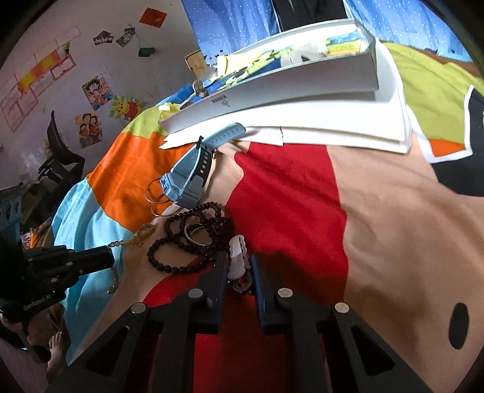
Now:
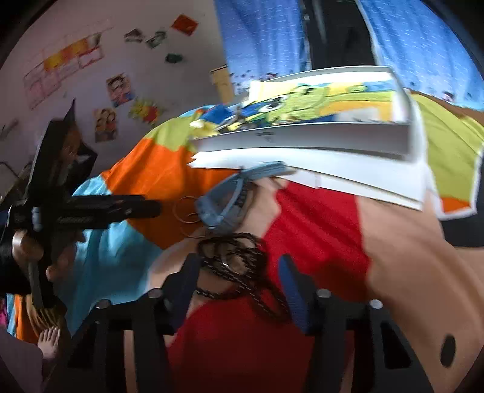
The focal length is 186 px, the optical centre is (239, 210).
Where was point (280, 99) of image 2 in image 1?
[246, 68]
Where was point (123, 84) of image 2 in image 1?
[100, 86]
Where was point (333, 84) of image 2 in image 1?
[298, 44]
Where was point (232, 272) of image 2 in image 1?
[197, 244]
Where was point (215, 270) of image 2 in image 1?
[180, 244]
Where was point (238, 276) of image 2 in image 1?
[202, 247]
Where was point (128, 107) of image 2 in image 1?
[109, 107]
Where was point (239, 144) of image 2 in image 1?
[202, 116]
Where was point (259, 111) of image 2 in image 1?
[225, 83]
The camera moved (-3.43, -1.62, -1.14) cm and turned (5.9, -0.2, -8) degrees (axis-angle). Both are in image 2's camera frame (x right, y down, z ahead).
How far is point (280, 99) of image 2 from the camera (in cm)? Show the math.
Match in image 1: (246, 68)
Lens distortion: too large to triangulate
Estimated depth ≈ 33.0 cm
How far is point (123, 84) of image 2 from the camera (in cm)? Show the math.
Match in image 1: (100, 86)
Lens distortion: too large to triangulate
Estimated depth ≈ 135.1 cm
